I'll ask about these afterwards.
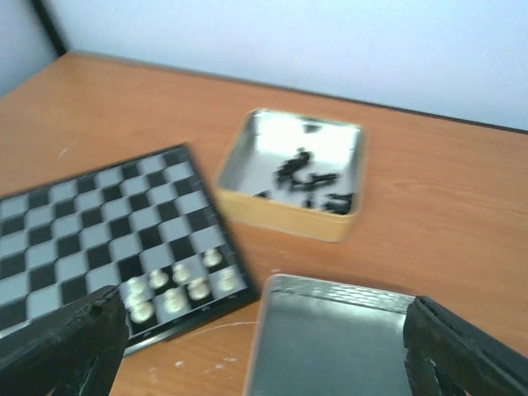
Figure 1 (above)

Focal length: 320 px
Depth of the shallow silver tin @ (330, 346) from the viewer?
337 millimetres
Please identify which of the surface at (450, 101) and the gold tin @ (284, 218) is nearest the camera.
the gold tin @ (284, 218)
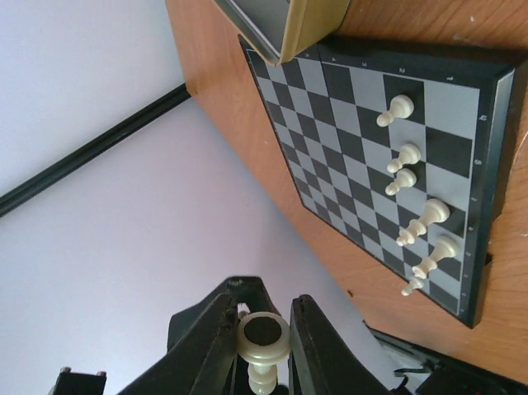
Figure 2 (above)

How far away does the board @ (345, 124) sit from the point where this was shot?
285 millimetres
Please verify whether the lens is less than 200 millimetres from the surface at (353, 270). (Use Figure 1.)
no
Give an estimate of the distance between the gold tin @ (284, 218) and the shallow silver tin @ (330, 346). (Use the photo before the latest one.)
155 millimetres
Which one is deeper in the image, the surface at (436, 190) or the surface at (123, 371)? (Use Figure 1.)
the surface at (436, 190)
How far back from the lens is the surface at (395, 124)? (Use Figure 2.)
233 millimetres
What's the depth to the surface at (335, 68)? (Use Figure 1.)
622 millimetres
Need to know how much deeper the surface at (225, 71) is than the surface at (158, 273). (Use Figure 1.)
331 millimetres
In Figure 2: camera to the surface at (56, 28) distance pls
492 millimetres
